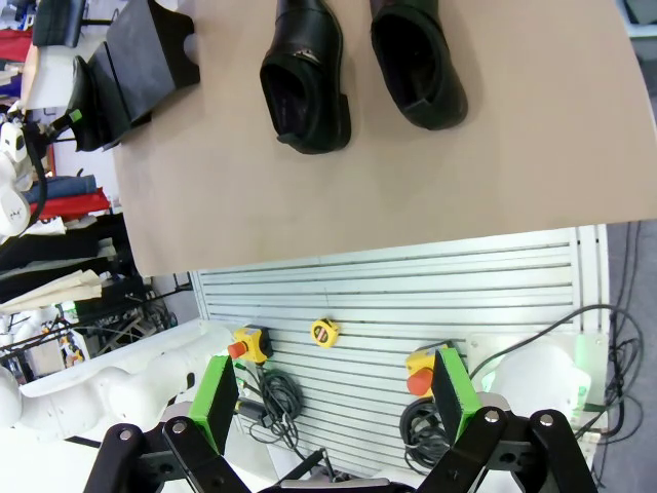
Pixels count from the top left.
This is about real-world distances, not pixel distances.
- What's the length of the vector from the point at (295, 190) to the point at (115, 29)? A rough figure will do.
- around 585 mm
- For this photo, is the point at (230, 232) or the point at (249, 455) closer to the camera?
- the point at (230, 232)
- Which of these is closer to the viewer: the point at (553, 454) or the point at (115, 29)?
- the point at (553, 454)
